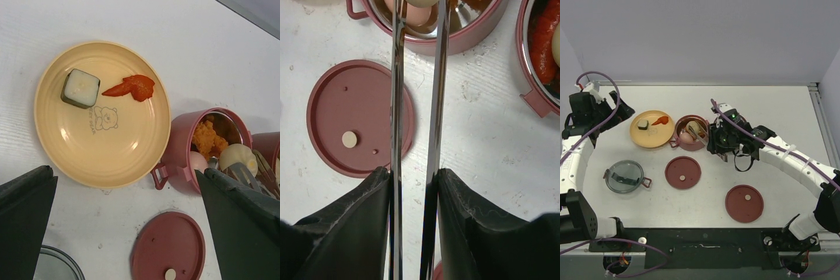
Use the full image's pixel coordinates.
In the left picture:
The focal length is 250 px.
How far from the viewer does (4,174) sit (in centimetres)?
29.7

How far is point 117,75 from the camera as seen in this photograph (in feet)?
1.217

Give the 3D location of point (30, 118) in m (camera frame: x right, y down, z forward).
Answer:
(-0.138, -0.027, 0.314)

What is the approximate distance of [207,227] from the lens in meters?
0.463

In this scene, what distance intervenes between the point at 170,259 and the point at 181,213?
76 mm

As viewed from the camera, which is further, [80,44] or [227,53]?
[227,53]

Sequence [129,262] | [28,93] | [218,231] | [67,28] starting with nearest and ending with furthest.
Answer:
[218,231] → [28,93] → [67,28] → [129,262]

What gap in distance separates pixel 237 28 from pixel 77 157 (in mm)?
432

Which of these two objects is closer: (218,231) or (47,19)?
(218,231)

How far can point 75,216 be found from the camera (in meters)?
0.338

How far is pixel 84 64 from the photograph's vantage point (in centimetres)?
34.2

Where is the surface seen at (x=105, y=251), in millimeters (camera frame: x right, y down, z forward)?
(-49, 159, 358)

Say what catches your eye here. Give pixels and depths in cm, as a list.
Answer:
- plate (83, 157): 34.1 cm
- maroon container (180, 146): 37.2 cm
- cube (80, 87): 31.8 cm

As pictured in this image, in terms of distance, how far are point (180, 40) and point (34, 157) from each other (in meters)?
0.314

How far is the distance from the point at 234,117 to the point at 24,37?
33.1 cm

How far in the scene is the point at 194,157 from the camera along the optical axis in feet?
1.297

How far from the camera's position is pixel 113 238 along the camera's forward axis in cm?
36.5

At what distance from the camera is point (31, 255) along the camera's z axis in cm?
11.5
